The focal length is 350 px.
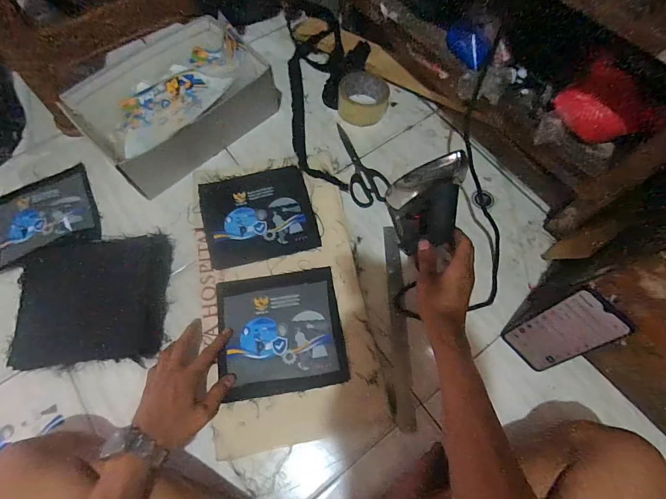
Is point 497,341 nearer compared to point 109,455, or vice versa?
point 109,455

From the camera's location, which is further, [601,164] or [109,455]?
[601,164]

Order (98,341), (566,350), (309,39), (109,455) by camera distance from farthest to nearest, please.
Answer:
(309,39) → (98,341) → (566,350) → (109,455)

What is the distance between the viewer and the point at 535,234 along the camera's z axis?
0.589 m

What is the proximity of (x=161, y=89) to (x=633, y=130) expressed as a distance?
72.6 centimetres

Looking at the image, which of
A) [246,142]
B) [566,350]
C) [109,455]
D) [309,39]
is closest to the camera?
[109,455]

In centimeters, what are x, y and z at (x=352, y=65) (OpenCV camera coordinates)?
(4.1, -37.7, 70.9)

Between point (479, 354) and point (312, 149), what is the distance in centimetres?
45.3

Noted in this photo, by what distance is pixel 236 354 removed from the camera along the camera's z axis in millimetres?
496

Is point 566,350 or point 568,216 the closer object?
point 566,350

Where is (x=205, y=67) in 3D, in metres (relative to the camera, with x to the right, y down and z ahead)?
(-0.241, -0.346, 0.654)

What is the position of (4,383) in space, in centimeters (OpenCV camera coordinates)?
(-46.3, 18.9, 48.7)

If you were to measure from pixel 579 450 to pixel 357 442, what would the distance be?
0.256 metres

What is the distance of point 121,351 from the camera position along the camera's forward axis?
516 mm

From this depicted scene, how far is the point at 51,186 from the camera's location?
60.4cm

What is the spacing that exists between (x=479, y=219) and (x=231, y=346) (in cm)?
45.6

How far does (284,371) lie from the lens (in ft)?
1.610

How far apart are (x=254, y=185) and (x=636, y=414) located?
26.42 inches

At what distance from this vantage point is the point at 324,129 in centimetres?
67.0

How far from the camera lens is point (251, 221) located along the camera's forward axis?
57.5 centimetres

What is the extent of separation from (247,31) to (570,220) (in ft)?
2.422

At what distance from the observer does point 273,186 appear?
23.85 inches

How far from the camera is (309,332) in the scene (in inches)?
20.09
